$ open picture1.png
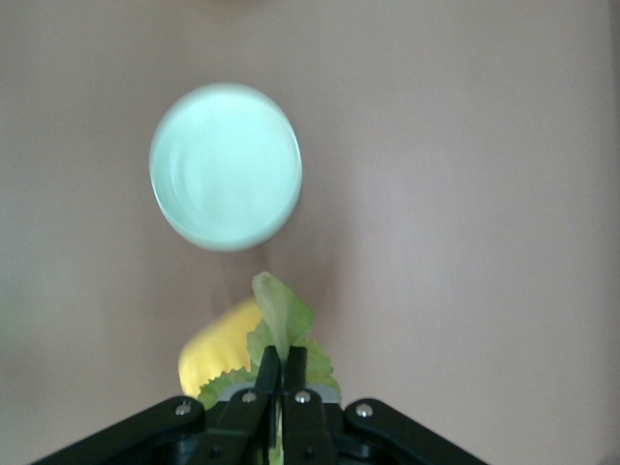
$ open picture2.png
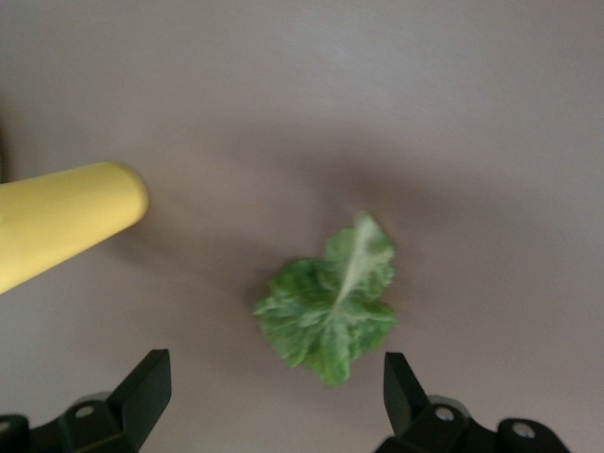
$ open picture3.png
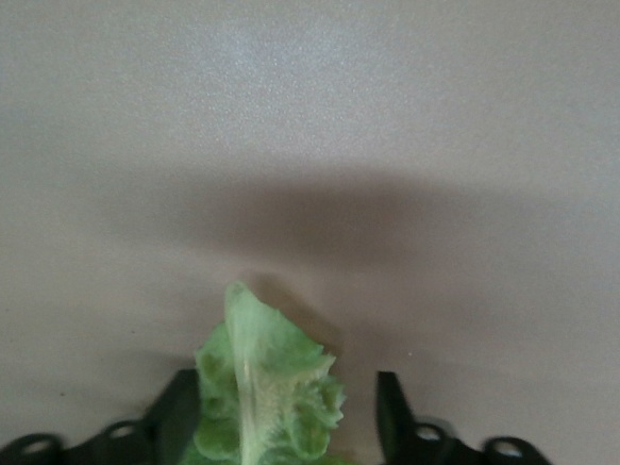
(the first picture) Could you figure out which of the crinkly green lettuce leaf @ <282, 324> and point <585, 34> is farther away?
point <585, 34>
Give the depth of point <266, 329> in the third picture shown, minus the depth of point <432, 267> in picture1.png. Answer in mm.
-321
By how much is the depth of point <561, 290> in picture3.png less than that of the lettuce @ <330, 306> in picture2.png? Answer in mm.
160
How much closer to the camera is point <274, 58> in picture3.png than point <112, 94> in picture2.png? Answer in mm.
165
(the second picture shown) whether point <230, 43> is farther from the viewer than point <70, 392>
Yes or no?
No
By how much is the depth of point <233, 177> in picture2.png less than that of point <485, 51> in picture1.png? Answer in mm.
138
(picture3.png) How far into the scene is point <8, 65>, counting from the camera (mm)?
150
